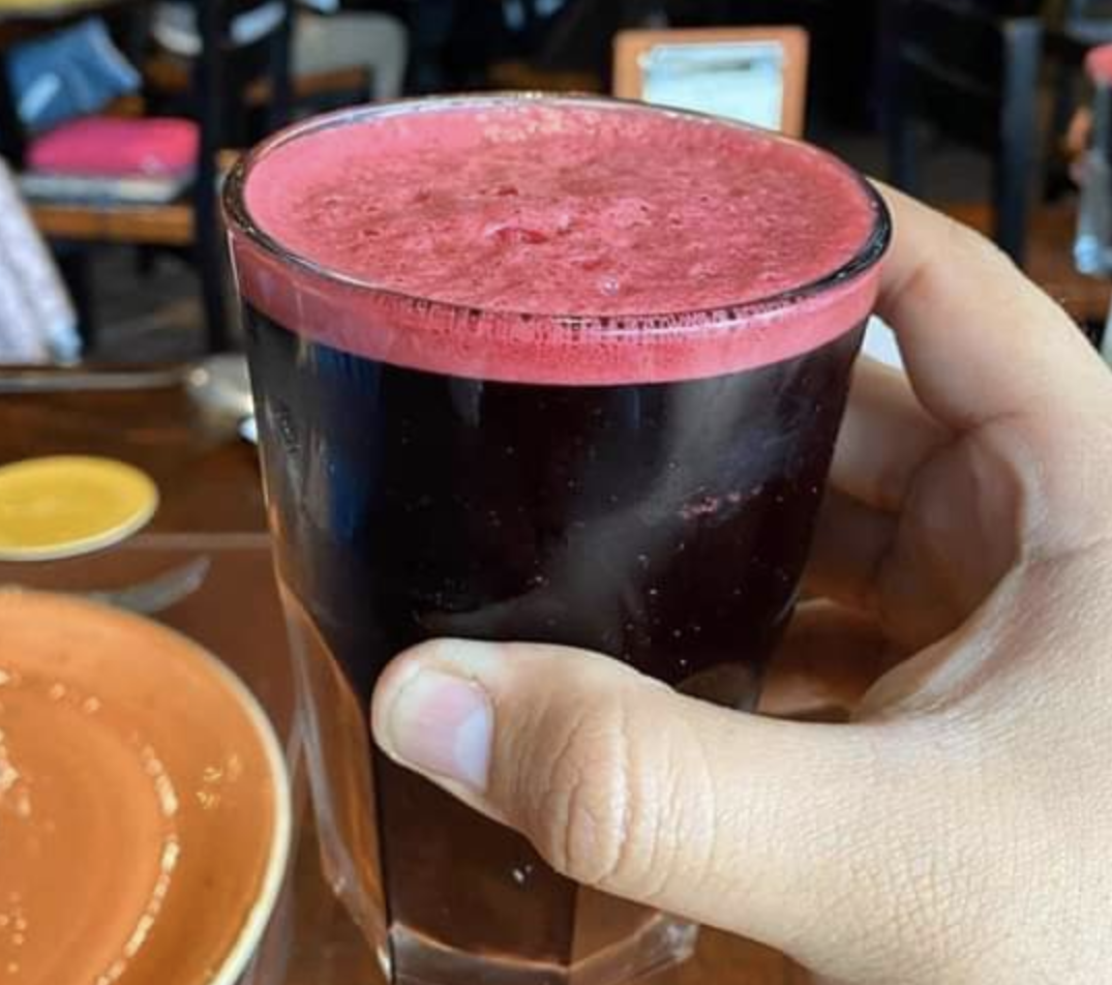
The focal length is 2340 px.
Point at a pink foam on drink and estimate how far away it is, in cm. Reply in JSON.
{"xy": [558, 239], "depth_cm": 31.6}
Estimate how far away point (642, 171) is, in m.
0.343
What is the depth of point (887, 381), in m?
0.430
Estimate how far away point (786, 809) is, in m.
0.302
